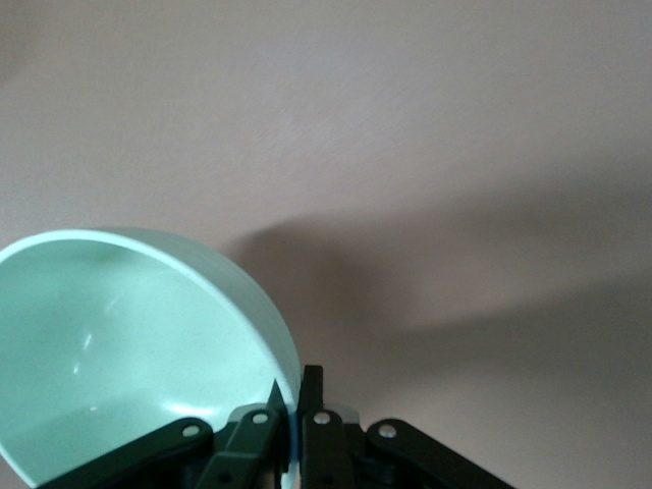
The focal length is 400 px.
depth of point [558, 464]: 21.1 cm
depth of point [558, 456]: 21.0 cm
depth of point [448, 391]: 22.0 cm
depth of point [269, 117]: 21.6 cm
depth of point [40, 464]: 15.7 cm
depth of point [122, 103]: 23.7 cm
